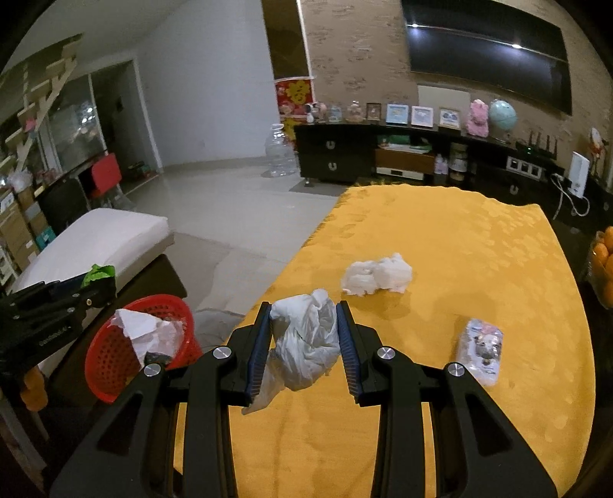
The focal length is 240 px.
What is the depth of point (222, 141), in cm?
228.8
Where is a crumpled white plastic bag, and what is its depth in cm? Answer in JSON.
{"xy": [307, 345], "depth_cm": 9.8}
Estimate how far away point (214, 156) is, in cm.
248.1
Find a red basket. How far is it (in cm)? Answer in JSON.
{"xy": [115, 364], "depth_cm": 27.1}
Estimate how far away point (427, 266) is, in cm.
32.3
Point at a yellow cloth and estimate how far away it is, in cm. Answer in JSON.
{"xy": [460, 249], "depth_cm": 33.9}
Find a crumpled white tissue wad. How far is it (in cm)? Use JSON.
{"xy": [377, 276], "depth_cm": 27.8}
